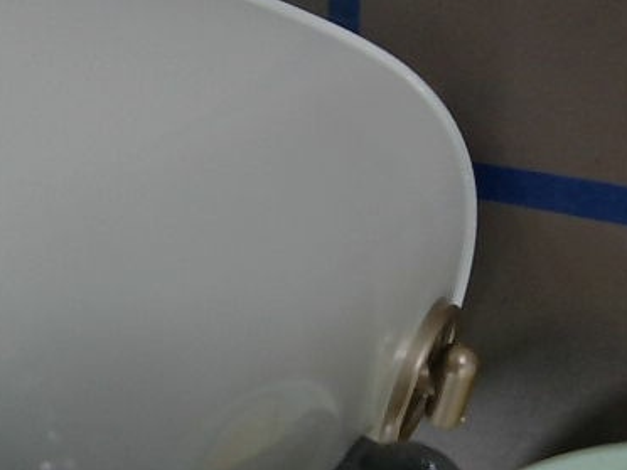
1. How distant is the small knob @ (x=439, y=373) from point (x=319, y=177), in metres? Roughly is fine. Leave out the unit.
0.06
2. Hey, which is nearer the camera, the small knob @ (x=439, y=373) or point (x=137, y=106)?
point (x=137, y=106)
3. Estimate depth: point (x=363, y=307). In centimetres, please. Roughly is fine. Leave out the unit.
15
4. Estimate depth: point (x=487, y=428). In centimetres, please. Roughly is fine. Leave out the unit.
23
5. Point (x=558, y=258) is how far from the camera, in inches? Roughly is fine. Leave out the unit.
8
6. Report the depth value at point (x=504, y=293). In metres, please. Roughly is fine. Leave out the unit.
0.21
